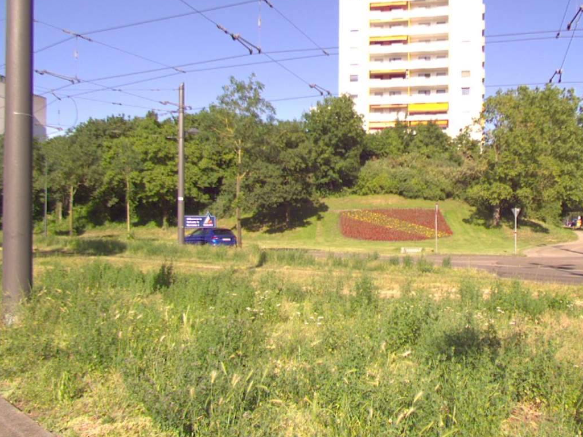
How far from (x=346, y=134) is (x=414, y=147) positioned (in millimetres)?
14394

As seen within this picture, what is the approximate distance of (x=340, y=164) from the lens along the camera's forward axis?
5251 centimetres

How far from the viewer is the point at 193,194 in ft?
182

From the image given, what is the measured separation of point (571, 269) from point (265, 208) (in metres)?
26.2

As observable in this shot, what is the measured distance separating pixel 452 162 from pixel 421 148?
5852mm

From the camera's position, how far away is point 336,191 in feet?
178

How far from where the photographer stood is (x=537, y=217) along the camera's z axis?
56.0 m

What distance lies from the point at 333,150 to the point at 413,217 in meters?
10.0

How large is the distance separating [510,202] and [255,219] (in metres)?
23.5

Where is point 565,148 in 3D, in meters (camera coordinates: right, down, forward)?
(33.88, -8.44, 66.58)

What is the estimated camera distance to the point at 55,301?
791cm

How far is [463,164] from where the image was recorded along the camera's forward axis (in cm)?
5693

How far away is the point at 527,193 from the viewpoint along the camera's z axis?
42.9 meters

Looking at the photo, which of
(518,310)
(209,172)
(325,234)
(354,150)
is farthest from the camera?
(209,172)

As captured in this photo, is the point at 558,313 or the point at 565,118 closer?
the point at 558,313

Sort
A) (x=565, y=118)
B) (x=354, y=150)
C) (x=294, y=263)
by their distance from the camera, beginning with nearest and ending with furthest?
(x=294, y=263)
(x=354, y=150)
(x=565, y=118)

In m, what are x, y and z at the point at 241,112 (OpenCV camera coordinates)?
(-2.12, -4.52, 25.37)

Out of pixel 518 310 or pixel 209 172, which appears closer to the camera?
pixel 518 310

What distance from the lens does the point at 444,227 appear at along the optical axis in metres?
45.6

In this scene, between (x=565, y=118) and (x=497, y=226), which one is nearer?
(x=497, y=226)

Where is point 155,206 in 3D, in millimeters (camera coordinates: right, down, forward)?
(-15296, -1407, 68099)

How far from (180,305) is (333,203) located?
149 feet

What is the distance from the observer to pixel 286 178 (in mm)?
45622
